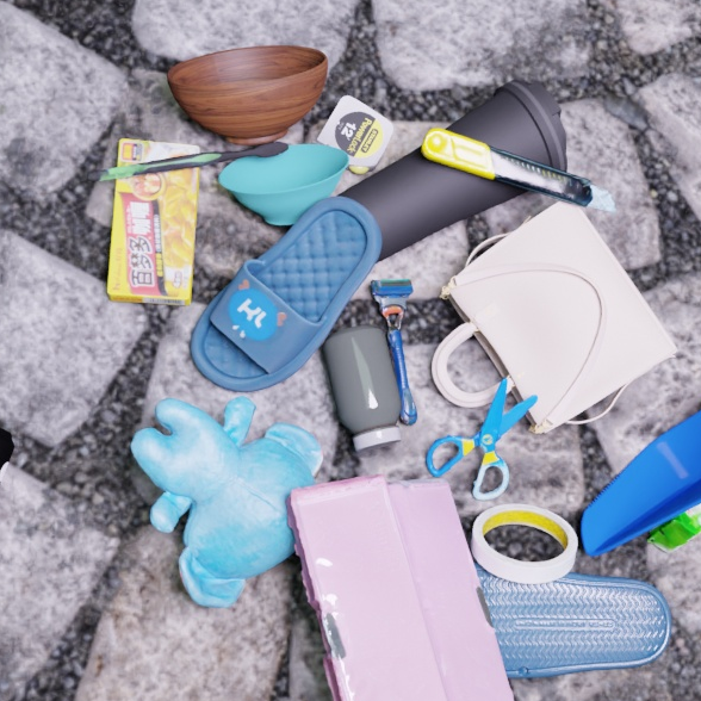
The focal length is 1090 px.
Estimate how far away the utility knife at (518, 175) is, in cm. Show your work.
Edge pixels: (424, 141), (614, 204)
Actual size parallel to the image plane ~ 18.0 cm
Apparent size = sqrt((614 - 424)**2 + (204 - 141)**2) = 200 px
Distance from the camera = focal length * actual size / apparent size = 1090 * 18.0 / 200 = 98.1 cm
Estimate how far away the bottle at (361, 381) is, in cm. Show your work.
Edge pixels: (352, 328), (379, 446)
Actual size parallel to the image plane ~ 11.1 cm
Apparent size = sqrt((379 - 352)**2 + (446 - 328)**2) = 121 px
Distance from the camera = focal length * actual size / apparent size = 1090 * 11.1 / 121 = 100.0 cm
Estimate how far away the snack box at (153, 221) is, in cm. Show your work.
Edge pixels: (159, 142), (148, 302)
Actual size parallel to the image plane ~ 15.0 cm
Apparent size = sqrt((159 - 148)**2 + (302 - 142)**2) = 160 px
Distance from the camera = focal length * actual size / apparent size = 1090 * 15.0 / 160 = 102.2 cm
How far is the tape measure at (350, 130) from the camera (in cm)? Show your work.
Edge pixels: (327, 120), (383, 154)
Actual size parallel to the image plane ~ 6.4 cm
Apparent size = sqrt((383 - 327)**2 + (154 - 120)**2) = 66 px
Distance from the camera = focal length * actual size / apparent size = 1090 * 6.4 / 66 = 105.7 cm
